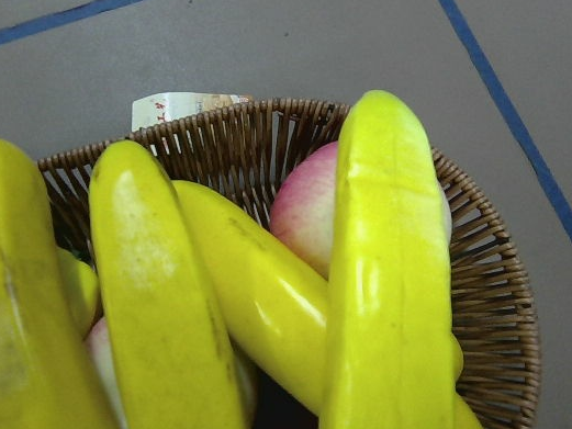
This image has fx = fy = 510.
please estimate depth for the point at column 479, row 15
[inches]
Close to 13.2 in.

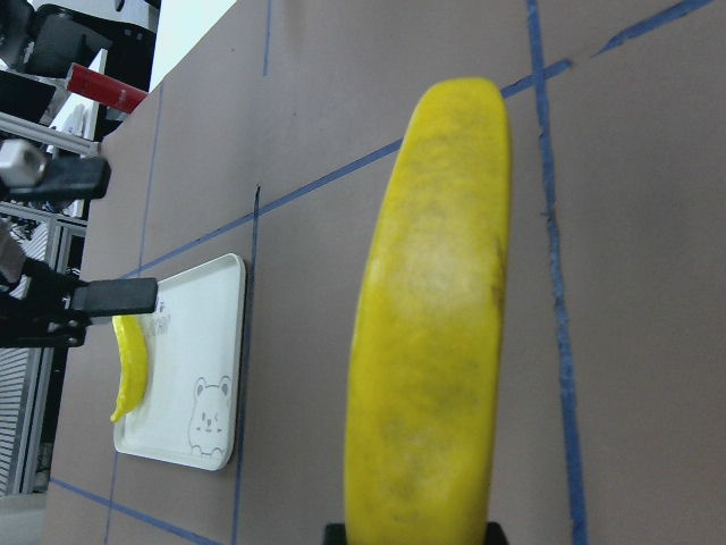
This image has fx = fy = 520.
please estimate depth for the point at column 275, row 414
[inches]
Close to 22.3 in.

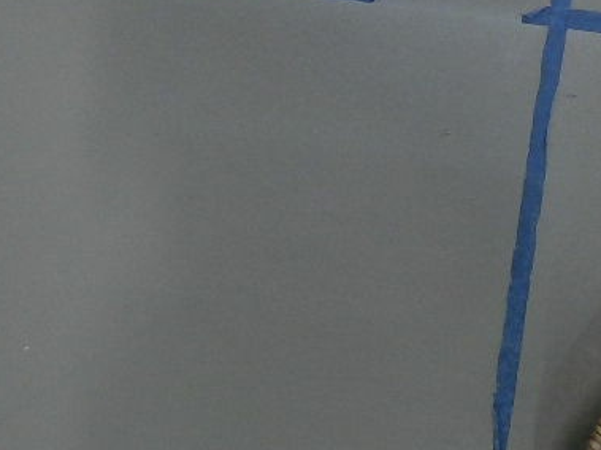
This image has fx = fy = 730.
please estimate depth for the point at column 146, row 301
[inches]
Close to 14.3 in.

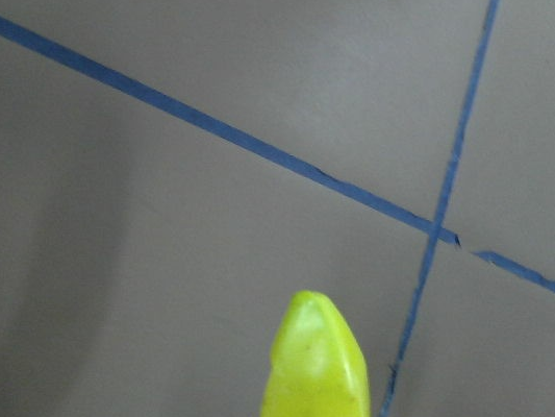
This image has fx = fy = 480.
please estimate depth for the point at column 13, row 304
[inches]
Close to 10.6 in.

